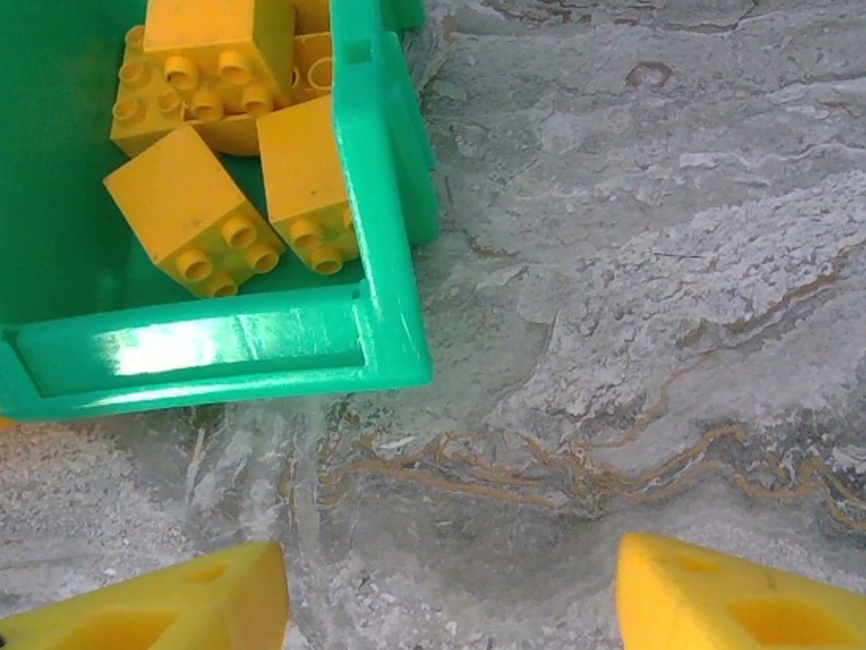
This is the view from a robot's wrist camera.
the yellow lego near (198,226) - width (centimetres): 3
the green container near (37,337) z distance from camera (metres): 0.16
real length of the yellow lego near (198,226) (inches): 2
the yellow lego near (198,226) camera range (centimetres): 17
